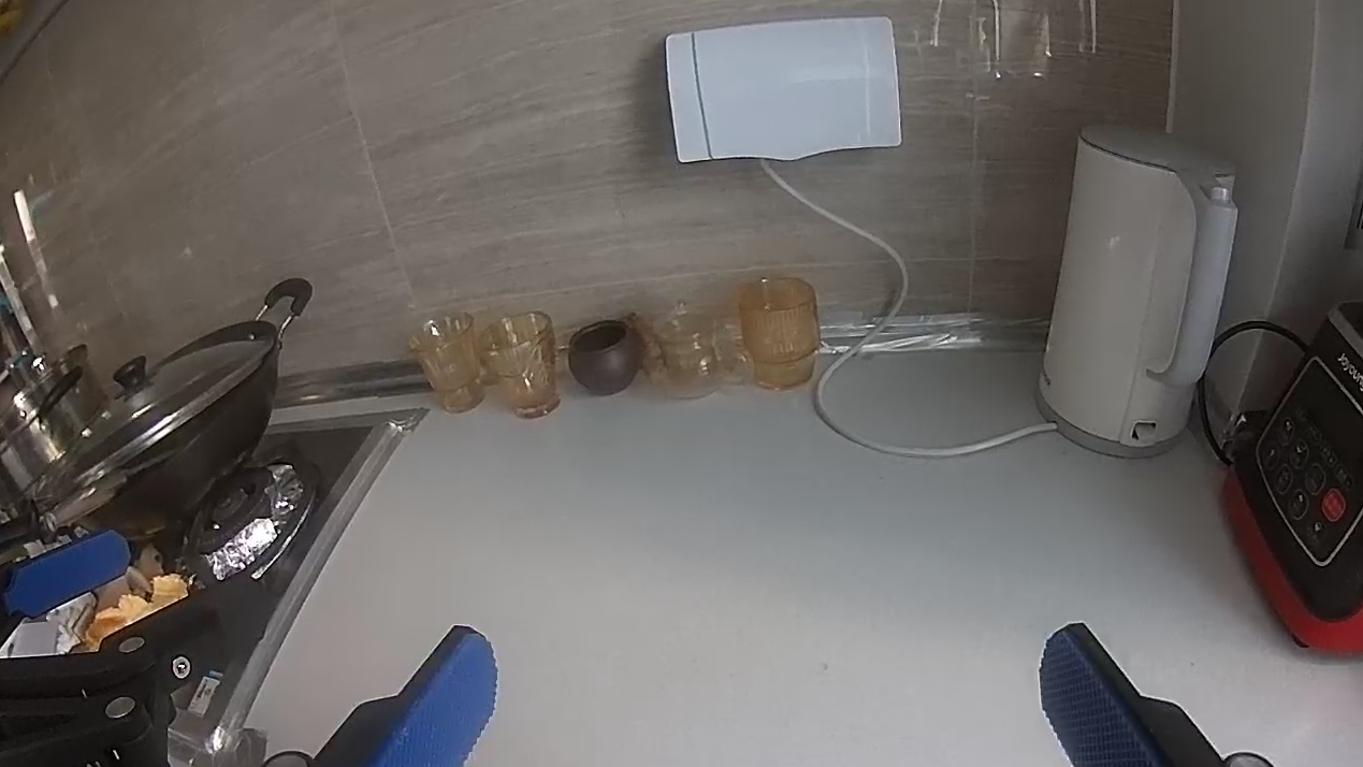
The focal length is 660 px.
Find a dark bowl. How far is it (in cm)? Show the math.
Location: (604, 352)
Edge pixels: (568, 358), (642, 358)
Span in the image = 642 - 568 = 74 px
Physical span: about 7.3 cm
Distance = focal length * physical span / span in the image = 660 * 7.3 / 74 = 65.1 cm
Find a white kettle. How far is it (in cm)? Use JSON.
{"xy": [1153, 216], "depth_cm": 38.7}
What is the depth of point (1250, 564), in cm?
40.1
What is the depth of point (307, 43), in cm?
45.8
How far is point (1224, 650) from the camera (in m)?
0.352
